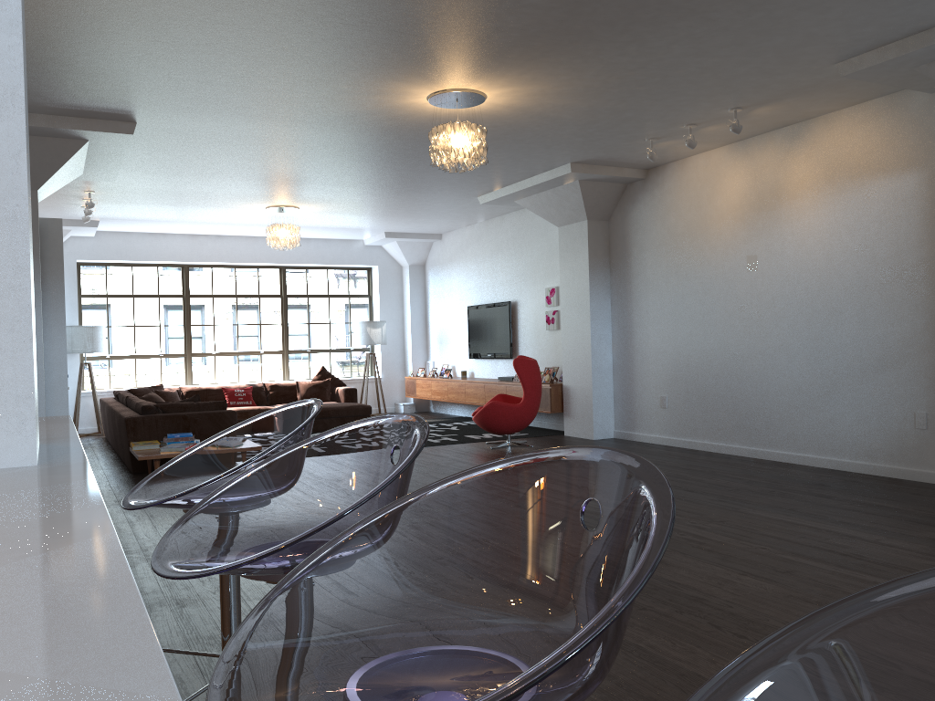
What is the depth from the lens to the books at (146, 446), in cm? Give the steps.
Edges: (129, 446), (160, 443)
Real size across the view ≈ 28.5 cm
Apparent size = sqrt((160 - 129)^2 + (446 - 443)^2) = 31 px
Focal length ≈ 810 px
Distance from the camera = focal length * real size / apparent size = 810 * 28.5 / 31 = 744.7 cm
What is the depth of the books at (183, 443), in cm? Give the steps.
Edges: (161, 442), (200, 441)
Real size across the view ≈ 37.3 cm
Apparent size = sqrt((200 - 161)^2 + (442 - 441)^2) = 39 px
Distance from the camera = focal length * real size / apparent size = 810 * 37.3 / 39 = 774.7 cm
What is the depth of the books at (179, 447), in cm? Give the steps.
Edges: (161, 446), (199, 442)
Real size across the view ≈ 34.9 cm
Apparent size = sqrt((199 - 161)^2 + (446 - 442)^2) = 38 px
Distance from the camera = focal length * real size / apparent size = 810 * 34.9 / 38 = 743.9 cm
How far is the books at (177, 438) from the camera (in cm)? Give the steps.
Edges: (163, 439), (194, 438)
Real size across the view ≈ 29.5 cm
Apparent size = sqrt((194 - 163)^2 + (439 - 438)^2) = 31 px
Distance from the camera = focal length * real size / apparent size = 810 * 29.5 / 31 = 770.8 cm
